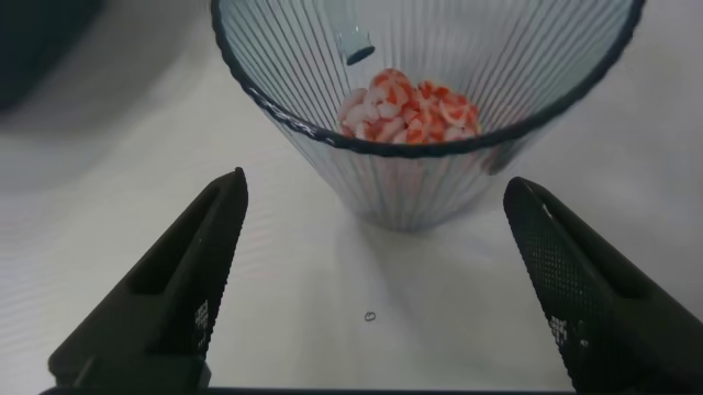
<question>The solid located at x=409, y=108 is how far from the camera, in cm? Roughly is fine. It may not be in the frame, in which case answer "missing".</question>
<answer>16 cm</answer>
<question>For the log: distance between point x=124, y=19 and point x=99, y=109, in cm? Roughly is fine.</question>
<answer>6 cm</answer>
